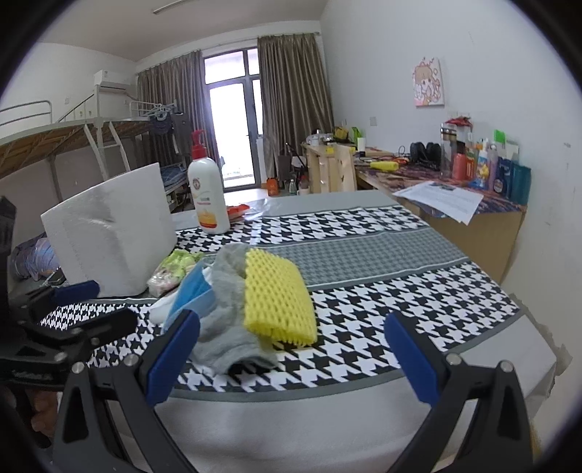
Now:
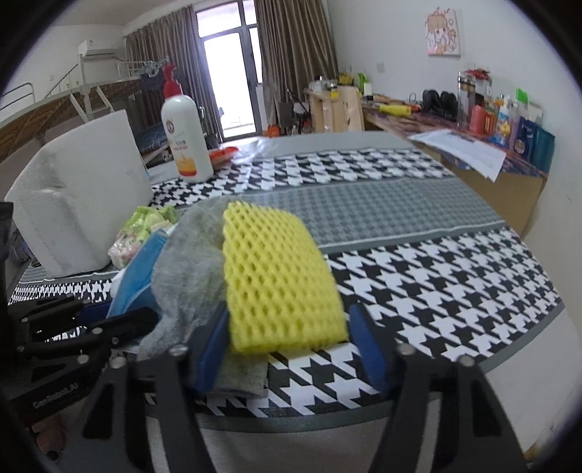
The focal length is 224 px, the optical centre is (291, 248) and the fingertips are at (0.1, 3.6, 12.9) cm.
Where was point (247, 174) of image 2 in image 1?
[258, 230]
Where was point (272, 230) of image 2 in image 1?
[278, 270]
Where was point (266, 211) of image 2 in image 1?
[275, 257]
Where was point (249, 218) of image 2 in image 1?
[263, 260]
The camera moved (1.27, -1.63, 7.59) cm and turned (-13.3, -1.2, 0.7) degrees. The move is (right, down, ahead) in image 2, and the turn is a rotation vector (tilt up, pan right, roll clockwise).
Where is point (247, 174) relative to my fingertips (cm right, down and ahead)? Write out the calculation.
Same point in image 1: (258, 230)
Lens distortion: too large to triangulate
Depth ≈ 31.6 cm
Right of the camera ≈ -6.6 cm
Down from the camera ≈ -10.9 cm
From the fingertips = (right, down, depth) - fingertips = (-6.6, -10.9, 31.6) - (0.1, 3.6, 12.9) = (-6.7, -14.5, 18.7) cm
Is that point where the fingertips would close? no
